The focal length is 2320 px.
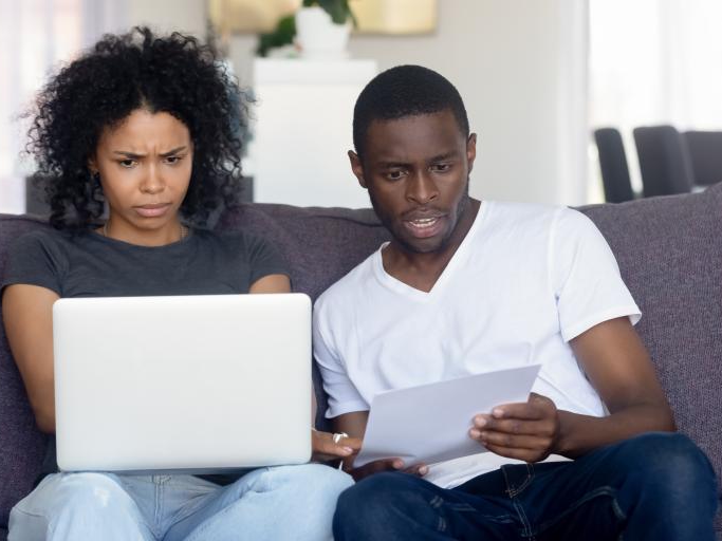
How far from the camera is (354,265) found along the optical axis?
13.4ft

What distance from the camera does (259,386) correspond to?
287 centimetres

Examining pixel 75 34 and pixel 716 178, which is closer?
pixel 716 178

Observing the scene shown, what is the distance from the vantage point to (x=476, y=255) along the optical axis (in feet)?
12.0

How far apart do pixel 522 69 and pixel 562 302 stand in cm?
732

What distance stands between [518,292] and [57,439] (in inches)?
36.1

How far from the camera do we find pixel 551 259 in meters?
3.56

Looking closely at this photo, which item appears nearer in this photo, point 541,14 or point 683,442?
point 683,442

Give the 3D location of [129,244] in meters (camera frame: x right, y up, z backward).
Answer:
(-0.39, 0.04, -3.88)

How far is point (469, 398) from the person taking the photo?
2.93m

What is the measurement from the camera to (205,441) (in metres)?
2.88

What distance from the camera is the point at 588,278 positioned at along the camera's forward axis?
3.48 meters

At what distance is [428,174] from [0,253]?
76 centimetres

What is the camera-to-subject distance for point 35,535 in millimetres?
3107

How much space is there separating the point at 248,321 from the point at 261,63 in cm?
388

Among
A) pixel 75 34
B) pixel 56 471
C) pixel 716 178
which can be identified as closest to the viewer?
pixel 56 471

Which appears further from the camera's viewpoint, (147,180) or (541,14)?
(541,14)

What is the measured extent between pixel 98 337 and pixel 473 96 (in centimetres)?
795

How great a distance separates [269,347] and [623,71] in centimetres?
867

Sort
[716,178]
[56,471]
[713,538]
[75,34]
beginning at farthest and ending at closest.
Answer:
1. [75,34]
2. [716,178]
3. [56,471]
4. [713,538]

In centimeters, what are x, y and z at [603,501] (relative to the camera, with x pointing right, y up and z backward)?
(31, -30, -297)

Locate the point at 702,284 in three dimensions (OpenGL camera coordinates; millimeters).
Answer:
(558, -23, -3790)

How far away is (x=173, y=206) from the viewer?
12.7 ft
